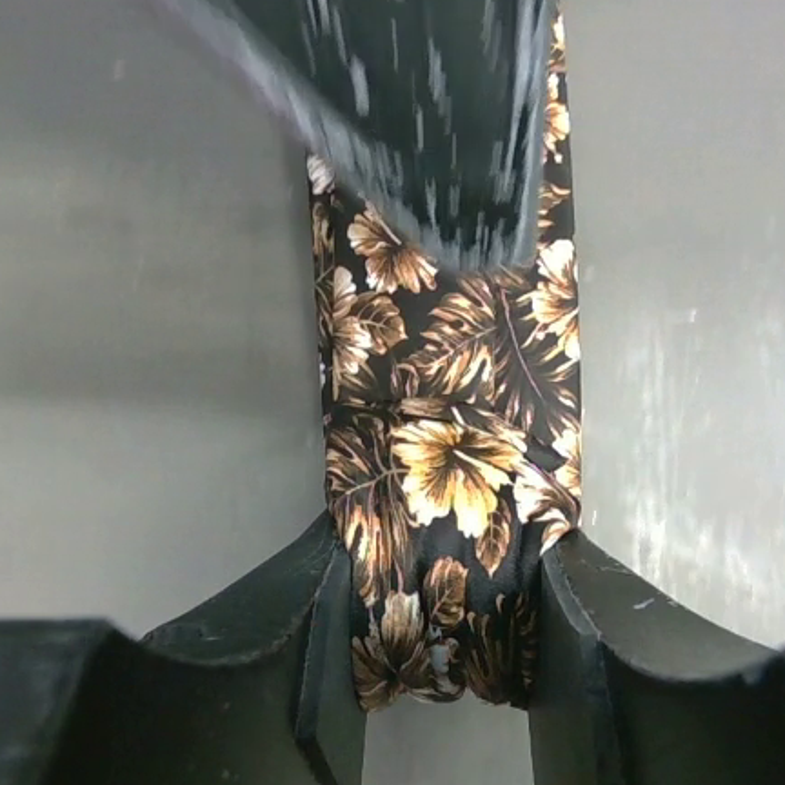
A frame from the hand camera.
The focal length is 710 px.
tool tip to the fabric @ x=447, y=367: 2.8 cm
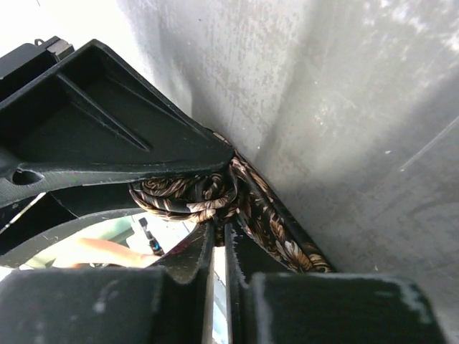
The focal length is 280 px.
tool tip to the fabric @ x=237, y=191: 2.9 cm
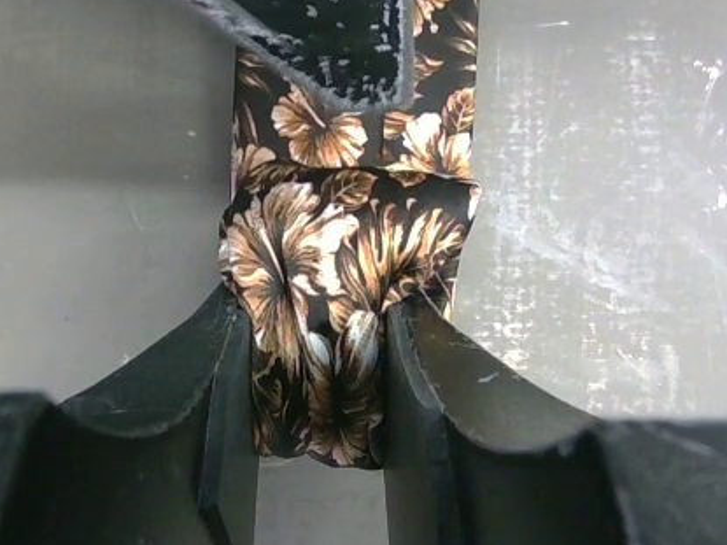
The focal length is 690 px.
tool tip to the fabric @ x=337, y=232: 3.7 cm
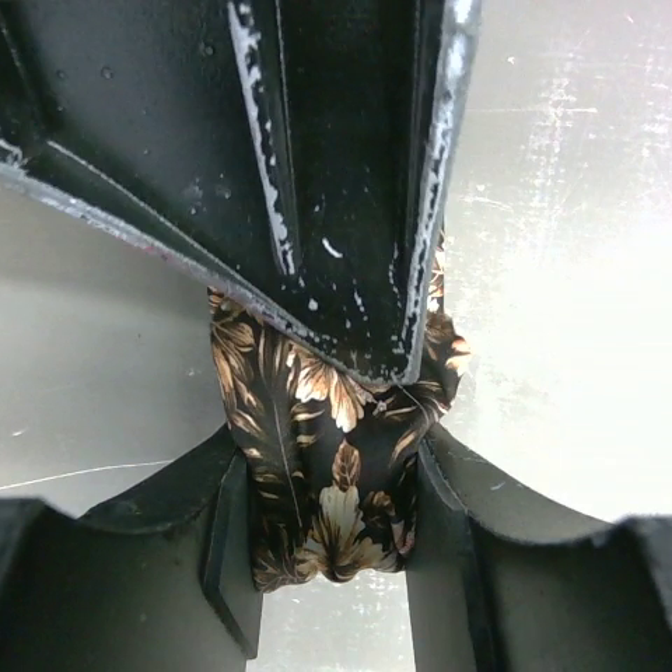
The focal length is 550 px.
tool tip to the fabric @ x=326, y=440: 4.8 cm
